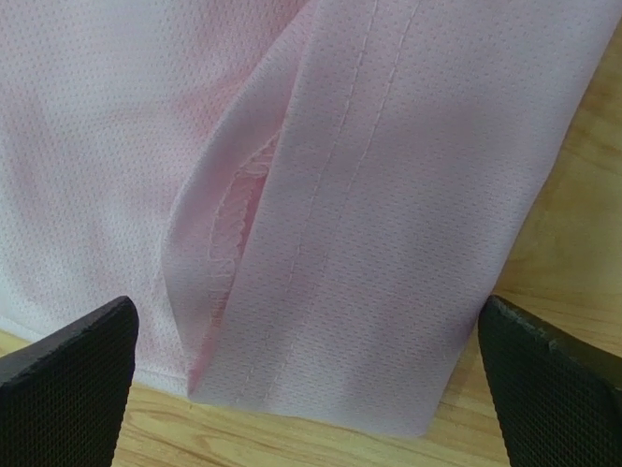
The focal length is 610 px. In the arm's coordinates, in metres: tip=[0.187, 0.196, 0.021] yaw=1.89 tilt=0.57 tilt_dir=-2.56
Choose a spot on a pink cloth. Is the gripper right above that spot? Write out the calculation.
Pink cloth: pixel (211, 109)
Spot straight below the gripper: (311, 307)
Gap right in the picture ≈ -0.026 m
Gap up in the picture ≈ 0.046 m
Picture right, in the arm's axes = (cos(yaw), sin(yaw)) = (cos(1.89), sin(1.89)) = (-0.314, 0.949)
Picture up, in the arm's axes = (-sin(yaw), cos(yaw)) = (-0.949, -0.314)
Move = gap right · picture right + gap up · picture up = -0.026 · (-0.314, 0.949) + 0.046 · (-0.949, -0.314) = (-0.035, -0.039) m
Target = tip + move = (0.187, 0.196) + (-0.035, -0.039) = (0.152, 0.157) m
Length of the move = √((-0.035)² + (-0.039)²) = 0.052 m
Lined up (within 0.02 m)? 0.052 ≥ 0.02, so no
